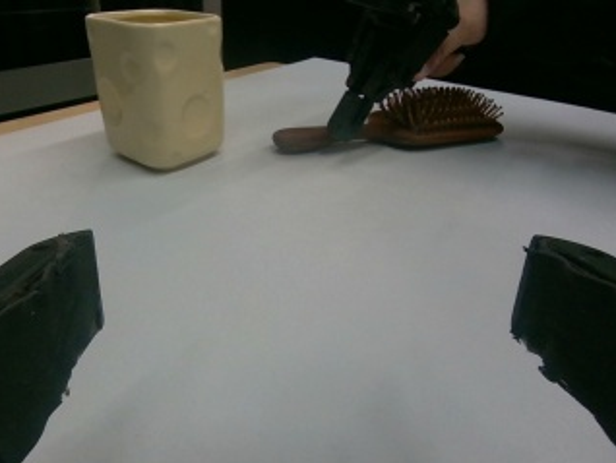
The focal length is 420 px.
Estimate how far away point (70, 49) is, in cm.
167.3
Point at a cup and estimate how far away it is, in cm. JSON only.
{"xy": [154, 45], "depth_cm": 28.5}
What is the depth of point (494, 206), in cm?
31.5
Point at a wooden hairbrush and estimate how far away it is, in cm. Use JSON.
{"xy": [429, 117], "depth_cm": 40.1}
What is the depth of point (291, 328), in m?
0.205
